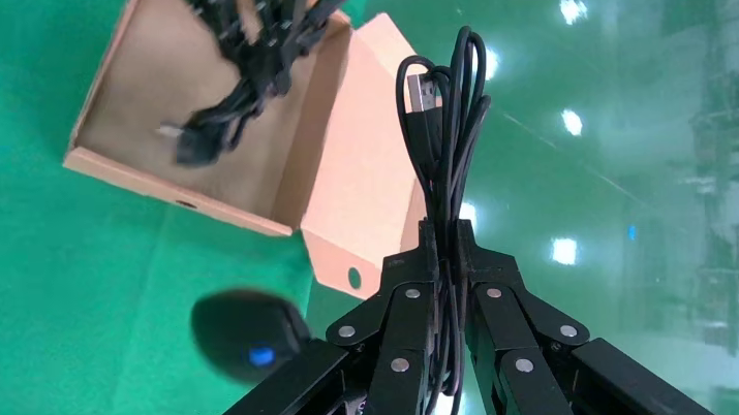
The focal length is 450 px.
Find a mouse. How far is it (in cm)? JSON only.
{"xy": [250, 331], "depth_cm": 42.7}
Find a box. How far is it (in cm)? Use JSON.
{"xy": [314, 176], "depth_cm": 42.8}
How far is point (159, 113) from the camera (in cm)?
38.3
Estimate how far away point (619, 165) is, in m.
2.401
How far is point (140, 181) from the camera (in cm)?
33.2
